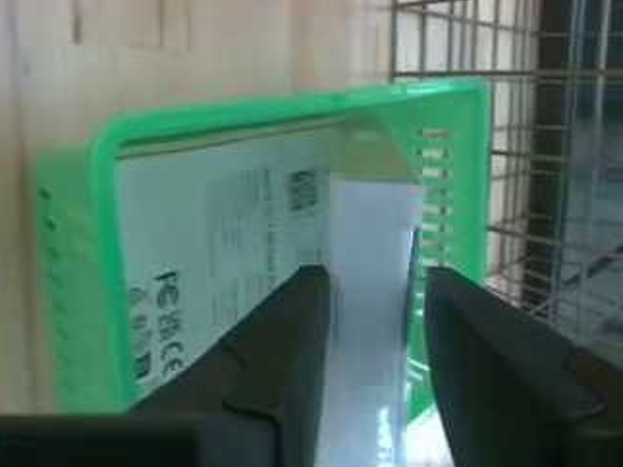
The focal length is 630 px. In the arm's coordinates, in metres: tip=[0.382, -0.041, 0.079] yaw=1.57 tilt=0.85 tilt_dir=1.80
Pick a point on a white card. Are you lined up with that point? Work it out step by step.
White card: at (361, 294)
Where the gripper would land if lowered vertically: (130, 216)
Offset right in the picture ≈ -0.008 m (as if seen from straight overhead; perspective puts the point's pixel right of the landing spot)
Offset up in the picture ≈ 0.002 m
Picture right, in the arm's axes = (cos(yaw), sin(yaw)) = (cos(1.57), sin(1.57)) = (0.001, 1.000)
Picture up, in the arm's axes = (-sin(yaw), cos(yaw)) = (-1.000, 0.001)
Move = offset right * picture right + offset up * picture up = -0.008 * (0.001, 1.000) + 0.002 * (-1.000, 0.001) = (-0.002, -0.008) m
Target = tip + move = (0.382, -0.041) + (-0.002, -0.008) = (0.380, -0.049) m
Distance to move = sqrt((-0.002)^2 + (-0.008)^2) = 0.008 m
Lined up (within 0.02 m)? 0.008 < 0.02, so yes
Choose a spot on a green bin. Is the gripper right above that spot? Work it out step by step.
Green bin: at (74, 284)
Where the gripper would land if lowered vertically: (130, 216)
Offset right in the picture ≈ -0.022 m
Offset up in the picture ≈ -0.010 m
Picture right, in the arm's axes = (cos(yaw), sin(yaw)) = (cos(1.57), sin(1.57)) = (0.001, 1.000)
Picture up, in the arm's axes = (-sin(yaw), cos(yaw)) = (-1.000, 0.001)
Move = offset right * picture right + offset up * picture up = -0.022 * (0.001, 1.000) + (-0.010) * (-1.000, 0.001) = (0.010, -0.022) m
Target = tip + move = (0.382, -0.041) + (0.010, -0.022) = (0.392, -0.063) m
Distance to move = sqrt(0.010^2 + (-0.022)^2) = 0.024 m
Lined up (within 0.02 m)? 0.024 >= 0.02, so no
